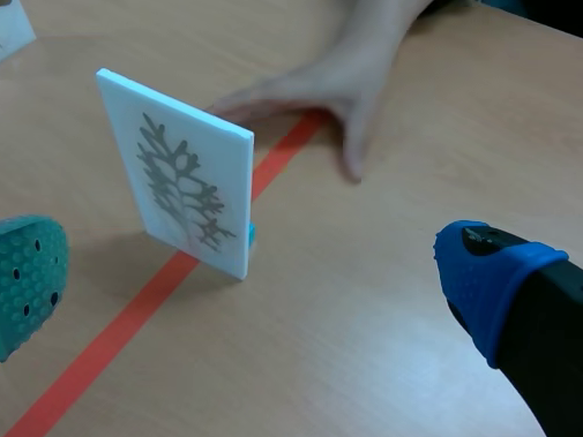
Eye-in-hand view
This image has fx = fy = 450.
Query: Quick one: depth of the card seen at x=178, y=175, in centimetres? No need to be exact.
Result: 28cm
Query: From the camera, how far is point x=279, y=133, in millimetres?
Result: 431mm
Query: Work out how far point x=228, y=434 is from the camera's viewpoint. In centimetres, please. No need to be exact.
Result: 28cm
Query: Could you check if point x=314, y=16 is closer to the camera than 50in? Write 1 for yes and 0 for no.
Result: 1
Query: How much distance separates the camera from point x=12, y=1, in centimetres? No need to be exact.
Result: 46cm
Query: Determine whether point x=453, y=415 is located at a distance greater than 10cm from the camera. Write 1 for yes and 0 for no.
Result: 1
